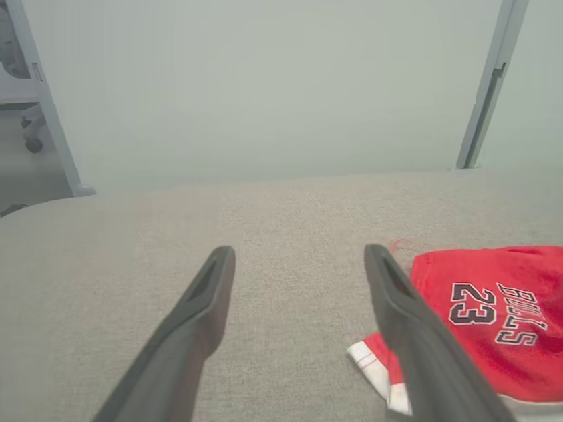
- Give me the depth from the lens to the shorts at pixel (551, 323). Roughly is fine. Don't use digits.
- Twenty centimetres.
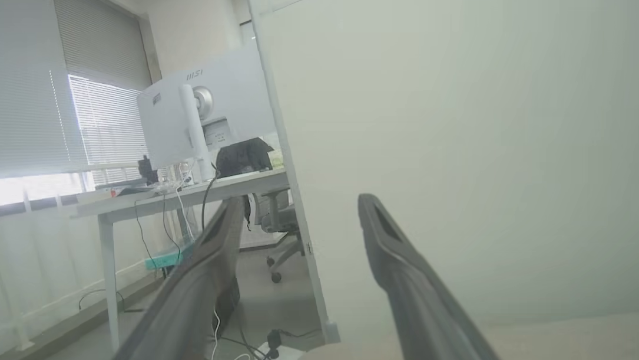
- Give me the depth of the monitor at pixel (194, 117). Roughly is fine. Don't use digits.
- One hundred nine centimetres.
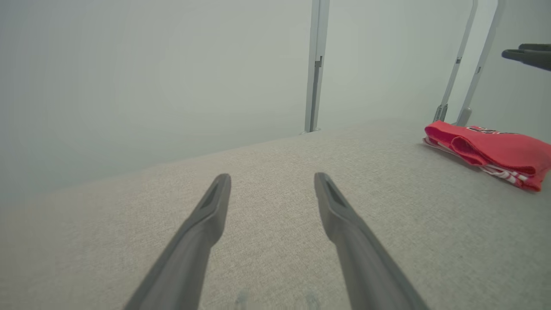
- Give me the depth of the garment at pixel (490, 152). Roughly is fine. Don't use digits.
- Twenty-nine centimetres.
